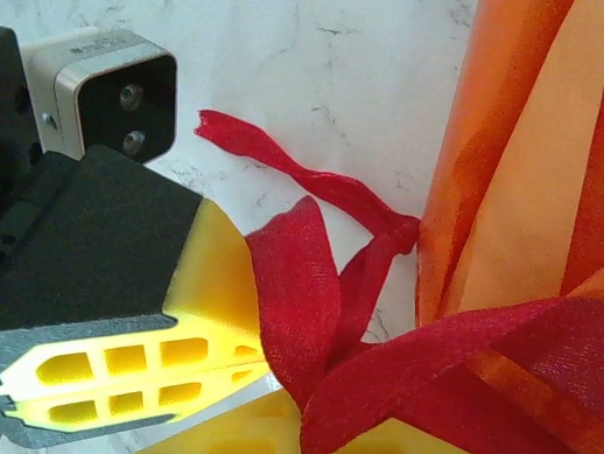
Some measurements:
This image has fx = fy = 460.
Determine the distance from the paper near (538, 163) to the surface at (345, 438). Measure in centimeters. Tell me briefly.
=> About 8.2 centimetres, straight-line.
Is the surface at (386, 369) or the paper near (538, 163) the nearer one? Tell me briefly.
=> Going with the surface at (386, 369).
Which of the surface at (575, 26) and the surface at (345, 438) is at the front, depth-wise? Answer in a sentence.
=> It looks like the surface at (345, 438) is nearer.
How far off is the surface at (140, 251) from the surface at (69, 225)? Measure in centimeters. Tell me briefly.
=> Straight line: 1.6 centimetres.
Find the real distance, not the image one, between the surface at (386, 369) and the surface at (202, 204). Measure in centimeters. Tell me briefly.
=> 5.7 centimetres
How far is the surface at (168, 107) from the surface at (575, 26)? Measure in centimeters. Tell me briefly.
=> ~13.0 centimetres
